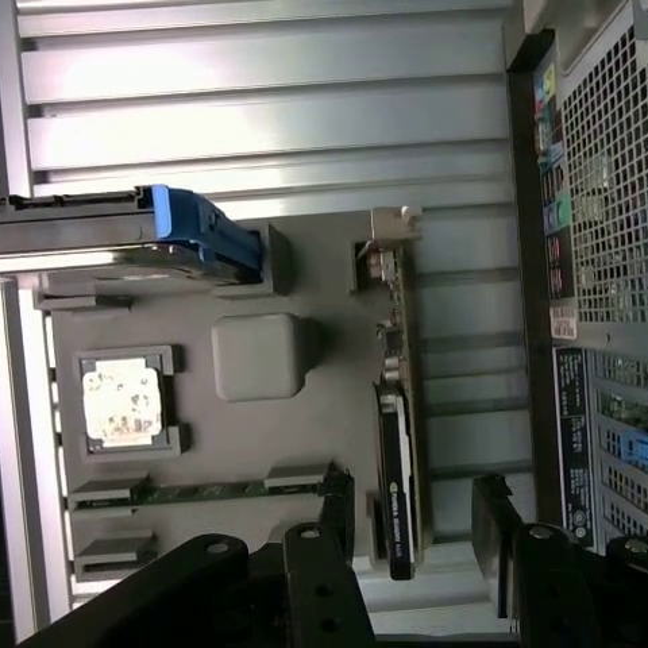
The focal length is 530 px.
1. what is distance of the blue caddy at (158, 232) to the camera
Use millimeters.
159 millimeters
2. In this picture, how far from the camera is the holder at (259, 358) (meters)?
0.178 meters
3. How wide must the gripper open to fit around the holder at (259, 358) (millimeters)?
29 millimeters
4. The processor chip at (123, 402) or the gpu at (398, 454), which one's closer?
The gpu
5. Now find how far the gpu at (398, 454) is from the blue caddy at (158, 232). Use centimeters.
14.3 centimeters
